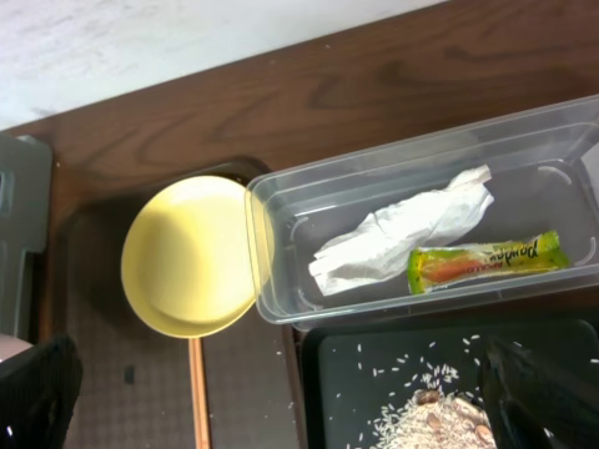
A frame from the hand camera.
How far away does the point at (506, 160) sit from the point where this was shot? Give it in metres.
About 0.412 metres.
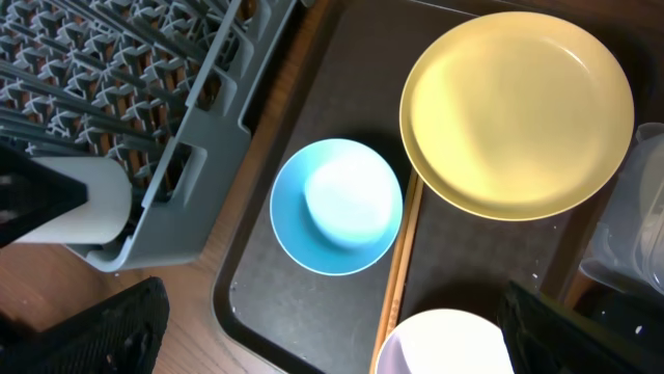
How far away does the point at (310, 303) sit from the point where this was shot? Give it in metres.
About 0.341 metres.
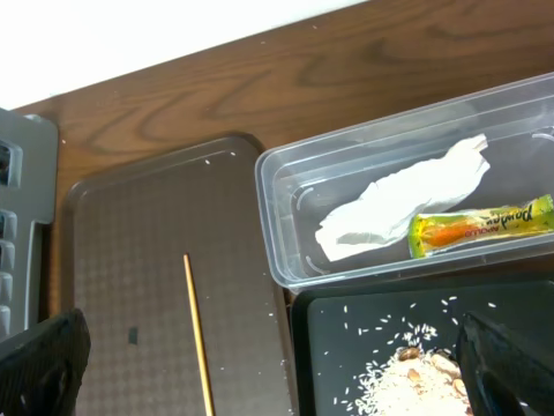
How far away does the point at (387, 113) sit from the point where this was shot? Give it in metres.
About 0.446 metres.
